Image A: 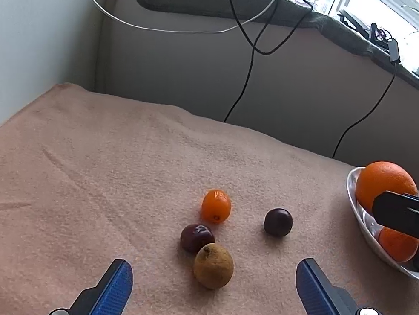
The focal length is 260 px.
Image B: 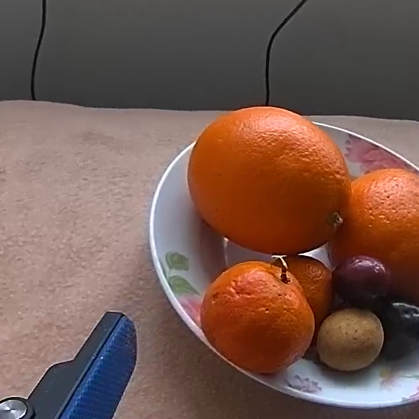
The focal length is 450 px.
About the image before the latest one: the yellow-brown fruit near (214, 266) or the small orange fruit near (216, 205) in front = yellow-brown fruit
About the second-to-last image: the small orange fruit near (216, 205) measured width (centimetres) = 2.4
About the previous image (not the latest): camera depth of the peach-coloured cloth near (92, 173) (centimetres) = 20.9
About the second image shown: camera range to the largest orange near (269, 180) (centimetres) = 17.8
